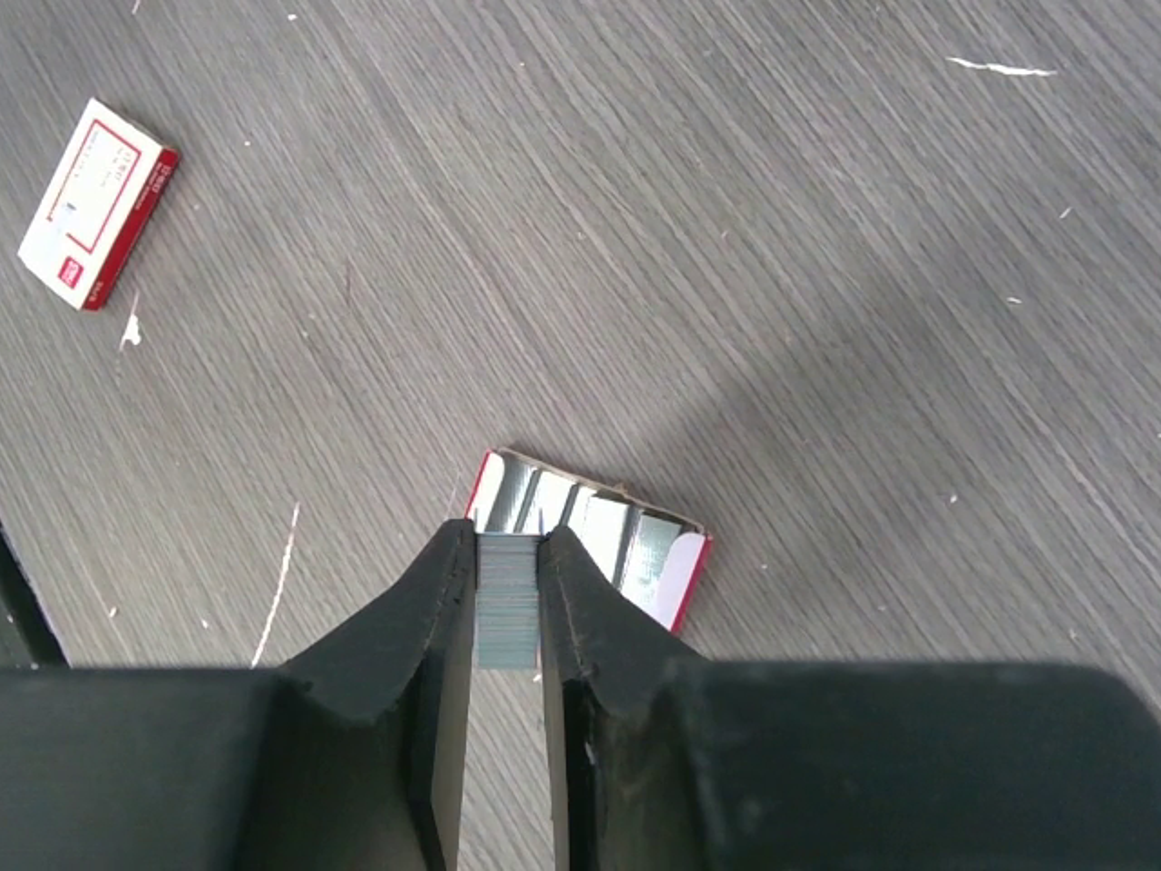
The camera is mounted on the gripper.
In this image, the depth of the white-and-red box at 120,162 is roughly 28 cm.
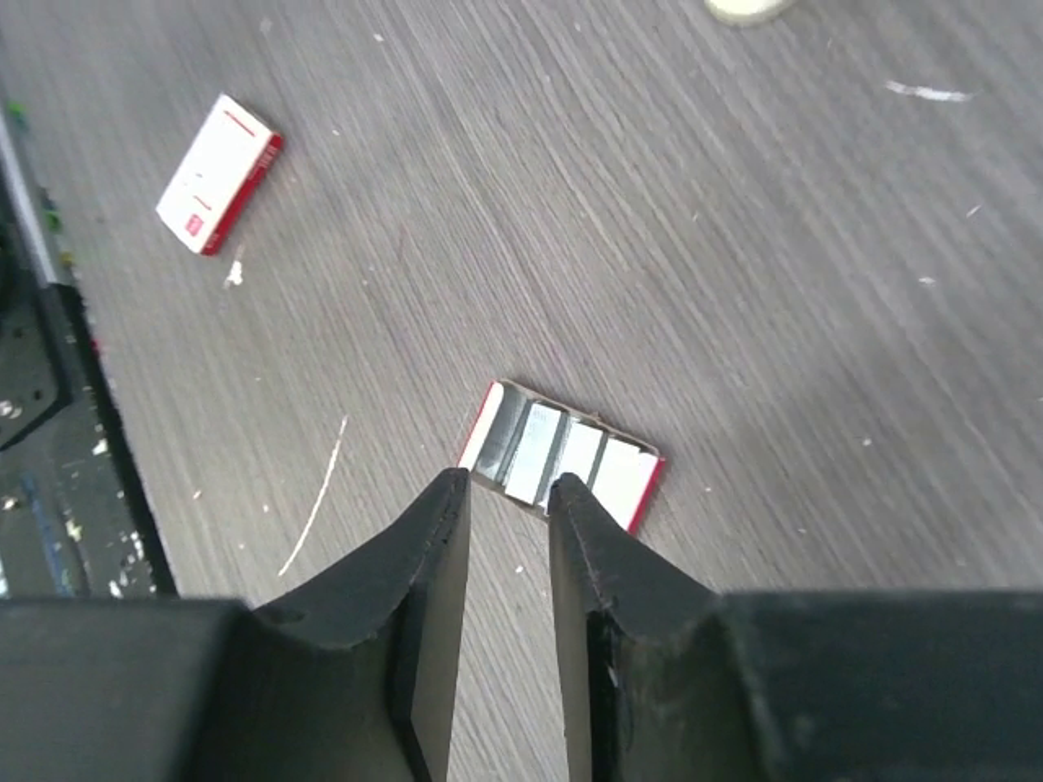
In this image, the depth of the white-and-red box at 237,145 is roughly 32 cm.
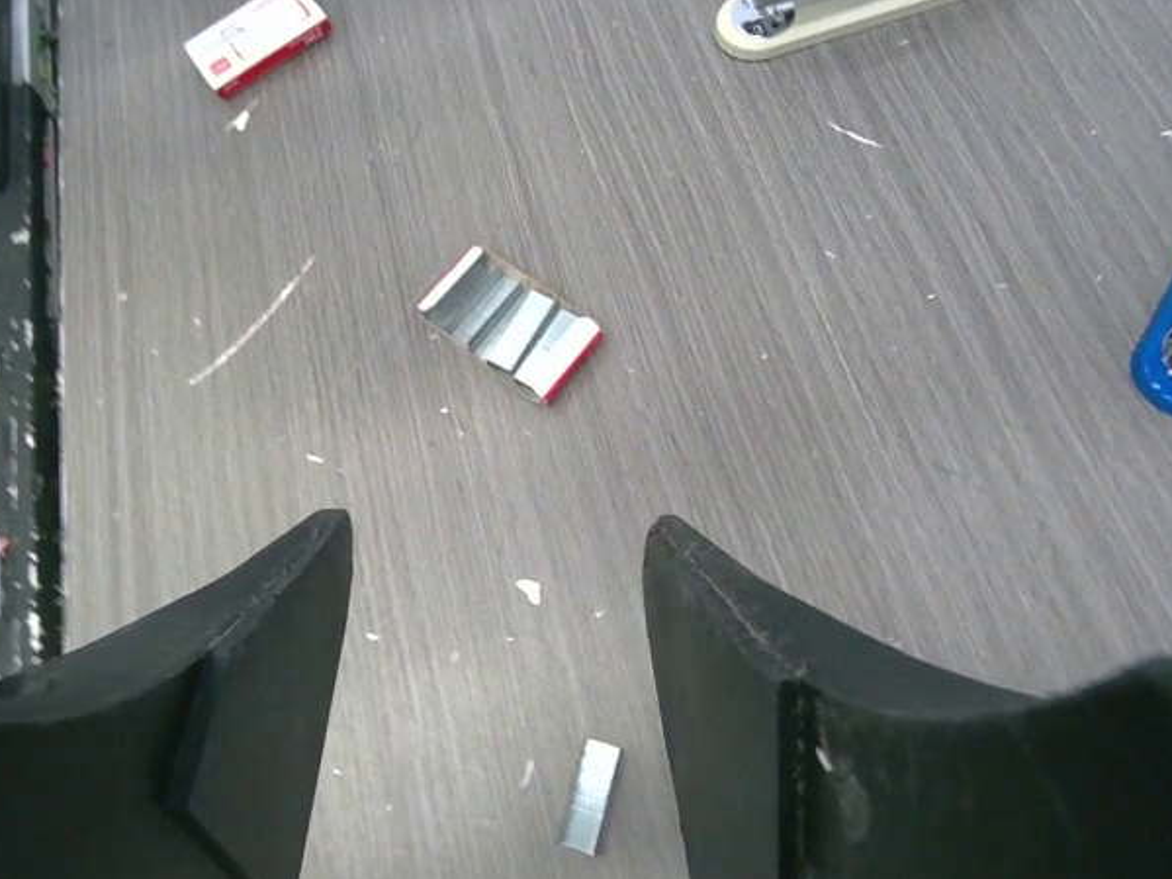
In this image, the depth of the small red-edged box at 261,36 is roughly 43 cm.
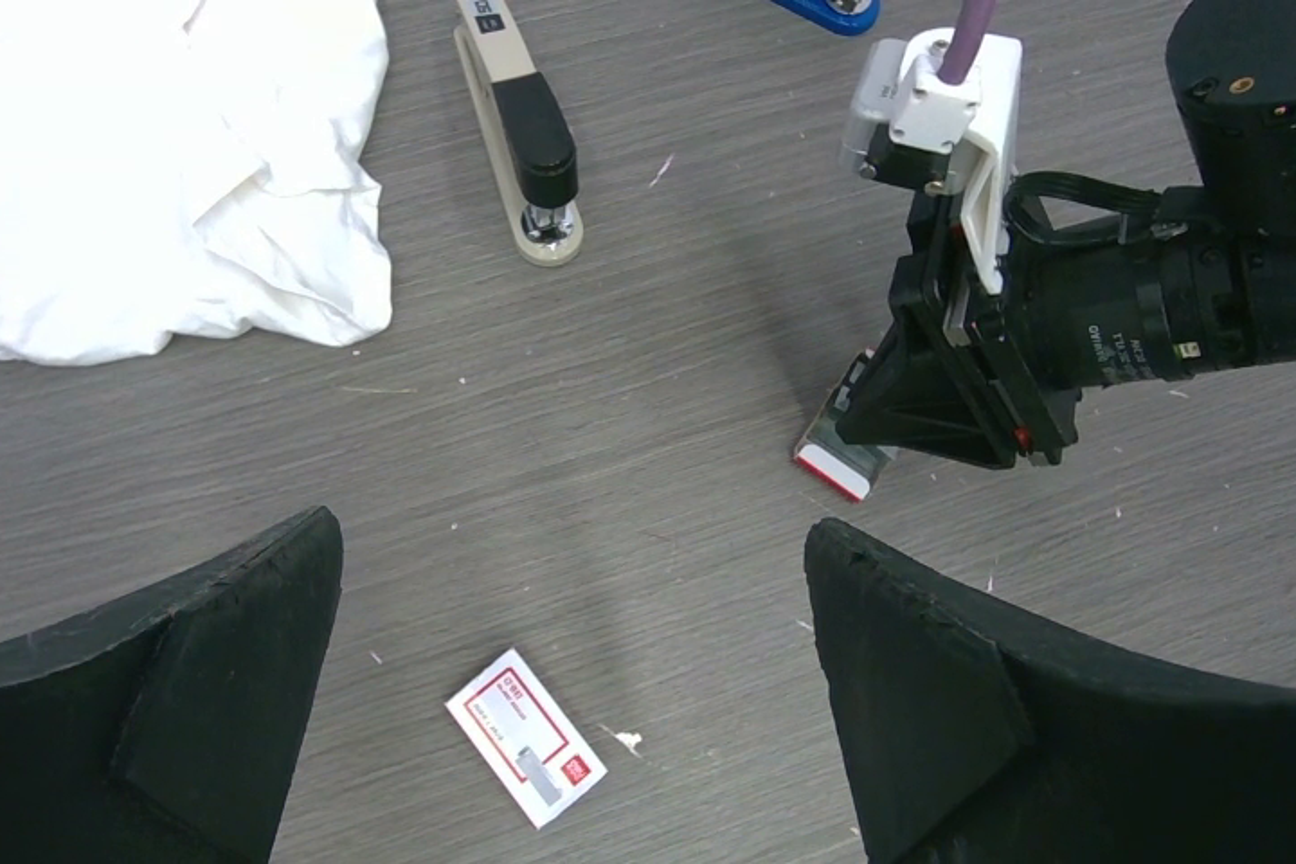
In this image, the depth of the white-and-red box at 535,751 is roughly 34 cm.
